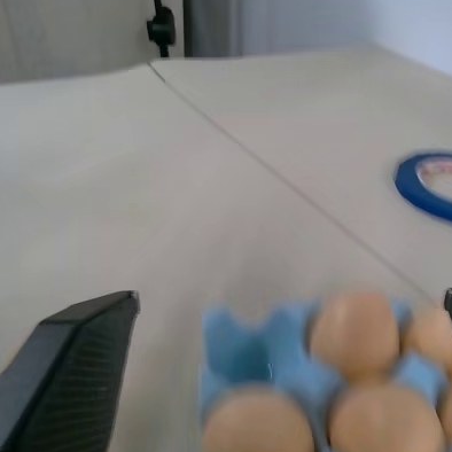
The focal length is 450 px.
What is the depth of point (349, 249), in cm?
33.6
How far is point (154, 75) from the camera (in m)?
0.621
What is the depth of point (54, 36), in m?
0.833
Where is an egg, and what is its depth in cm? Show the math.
Position in the image: (356, 337)
Edge pixels: (310, 336), (398, 336)
Size in the image = 398 - 310 = 88 px
Real size ≈ 4.3 cm
Distance = focal length · real size / size in the image = 450 · 4.3 / 88 = 22.0 cm
